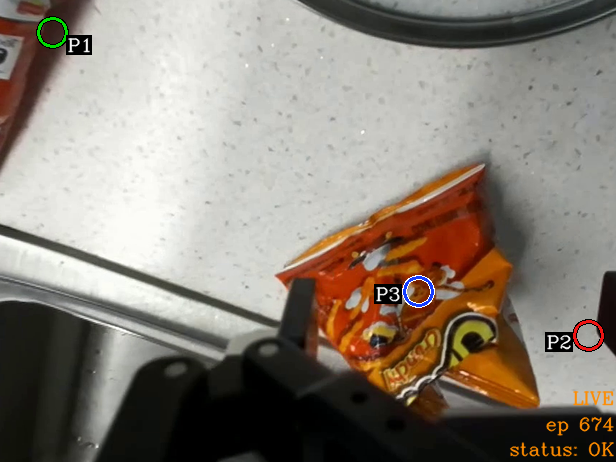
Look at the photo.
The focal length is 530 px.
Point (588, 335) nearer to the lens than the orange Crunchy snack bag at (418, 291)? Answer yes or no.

No.

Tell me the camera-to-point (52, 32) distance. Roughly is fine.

252mm.

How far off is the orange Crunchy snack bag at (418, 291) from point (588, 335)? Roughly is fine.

123mm.

